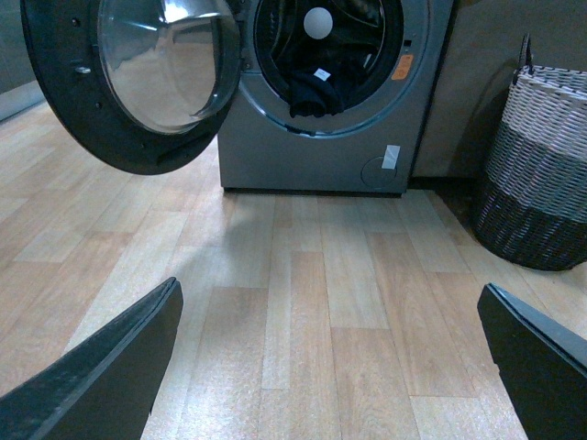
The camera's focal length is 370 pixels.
Could you estimate how far the point at column 236, row 390 is from the camera in cm?
Answer: Its depth is about 65.1cm.
How far is the point at column 236, row 390 away from the point at column 63, row 245 in cm?
Answer: approx 63.1cm
Compute the depth of the point at column 354, row 233 in camera coordinates. (Unit: cm)
Answer: Maybe 110.5cm.
how far the point at column 186, row 406 from the point at column 575, row 351
(Unit: cm)
Answer: Close to 65.9cm.
How far from the camera would you say the point at column 186, row 406 is in cm?
Answer: The point at column 186, row 406 sits about 61.9cm away.
